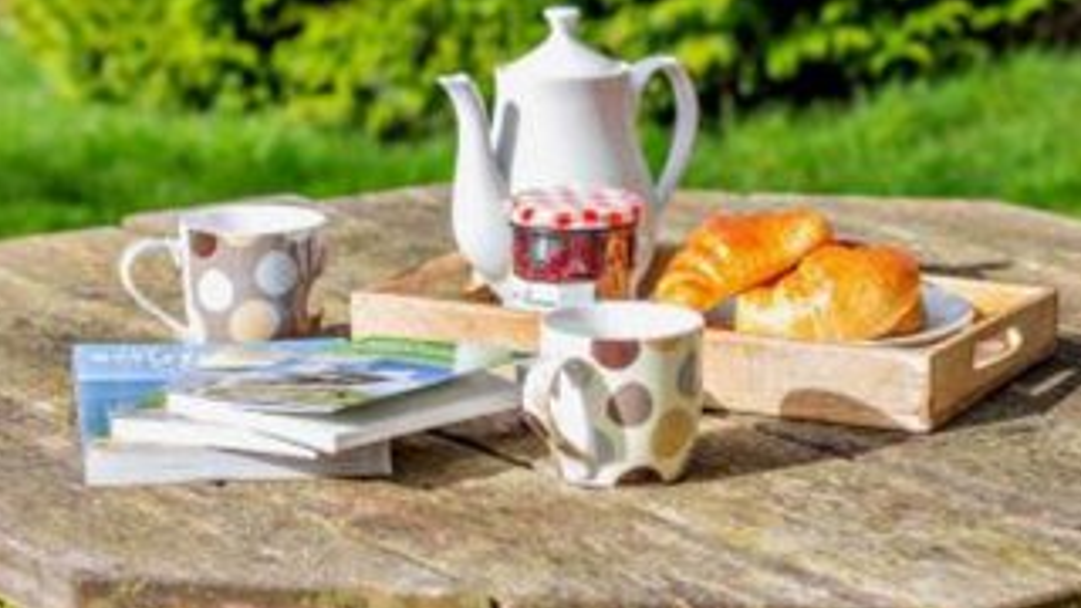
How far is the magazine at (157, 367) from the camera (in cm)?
213.7
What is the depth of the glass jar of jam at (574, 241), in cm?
244.5
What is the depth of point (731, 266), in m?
2.436
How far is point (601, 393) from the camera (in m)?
2.070
